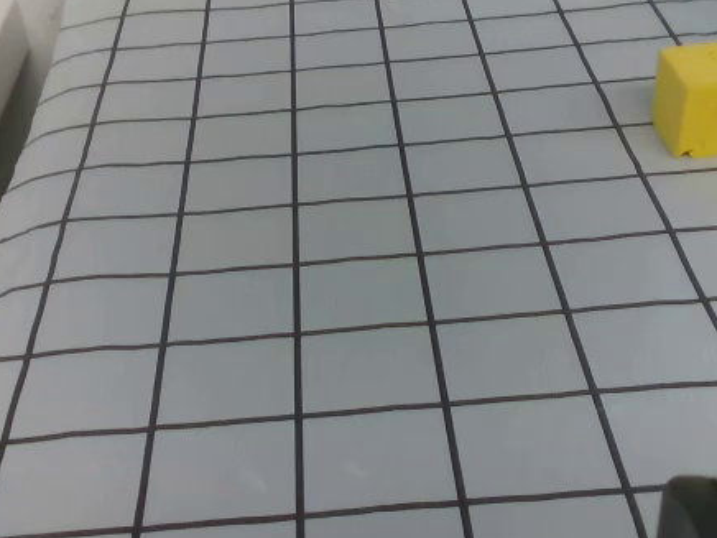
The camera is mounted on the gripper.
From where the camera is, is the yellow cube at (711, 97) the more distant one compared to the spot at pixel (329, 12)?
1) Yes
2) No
2)
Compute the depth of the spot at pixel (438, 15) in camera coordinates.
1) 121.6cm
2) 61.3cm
2)
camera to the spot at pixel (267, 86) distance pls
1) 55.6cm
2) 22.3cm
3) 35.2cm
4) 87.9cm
1)
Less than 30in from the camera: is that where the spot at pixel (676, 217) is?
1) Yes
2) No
1)
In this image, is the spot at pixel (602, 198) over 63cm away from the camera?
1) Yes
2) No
2)
